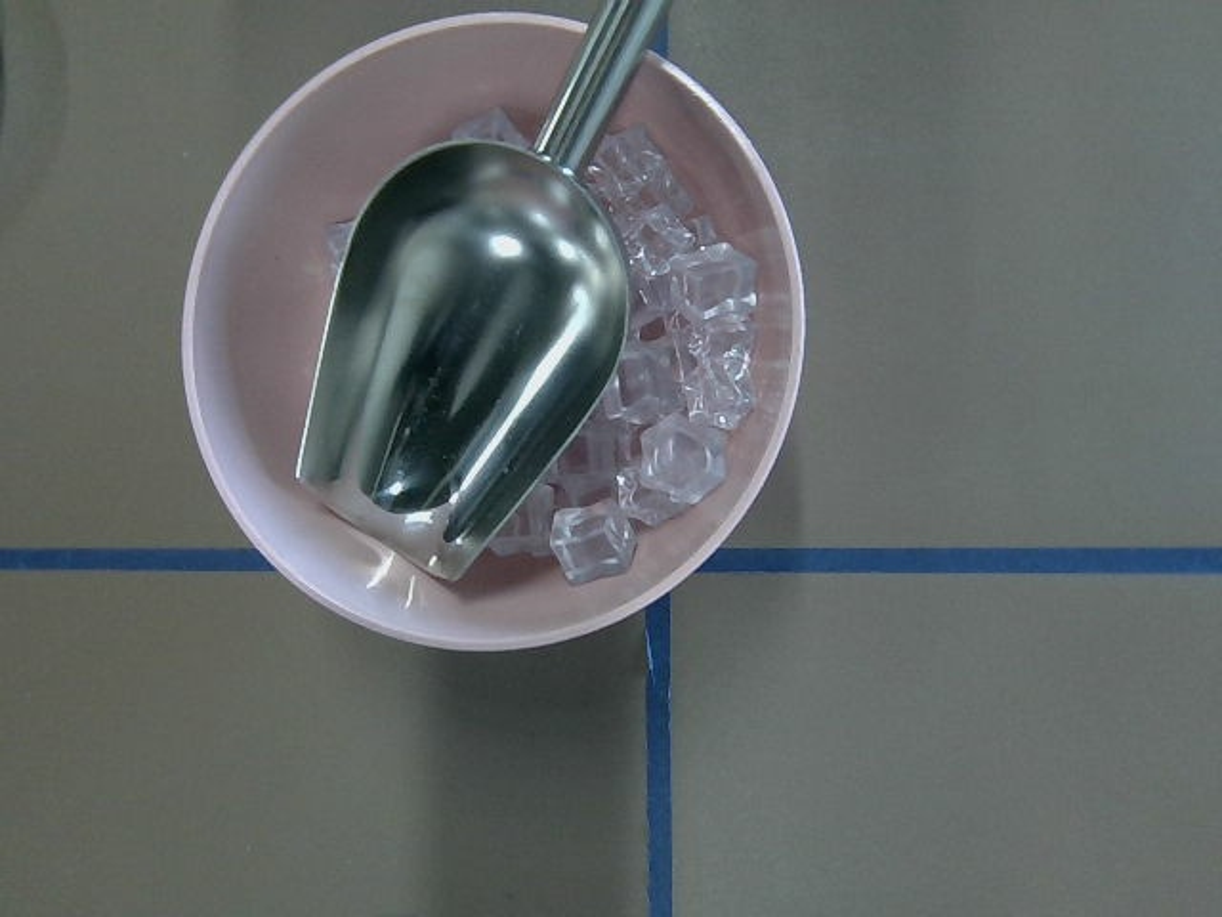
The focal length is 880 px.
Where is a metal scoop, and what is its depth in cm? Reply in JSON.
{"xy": [478, 323], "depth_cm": 28.6}
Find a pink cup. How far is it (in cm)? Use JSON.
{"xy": [396, 96], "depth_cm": 30.6}
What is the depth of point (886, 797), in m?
0.349
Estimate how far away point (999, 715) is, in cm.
34.5
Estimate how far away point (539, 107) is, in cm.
31.7
